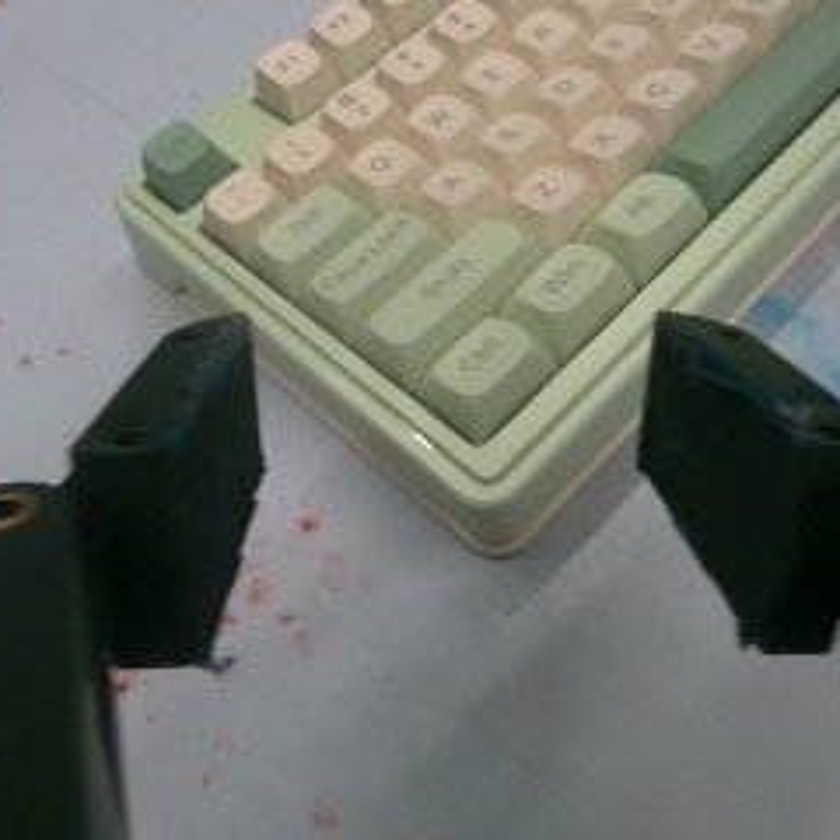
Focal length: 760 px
1. Before I do anything, I need to know how wide the ctrl key located at x=491, y=372 is. Tell me briefly.
2.1 cm or so.
2. The keyboard — depth? Tell me briefly.
Somewhere near 16.6 cm.
3. Estimate depth: the ctrl key located at x=491, y=372. Tell me briefly.
Roughly 13.9 cm from the viewpoint.
4. How much distance separates the camera from the green space bar? Tell me briefly.
It's roughly 15.6 cm from the lens.
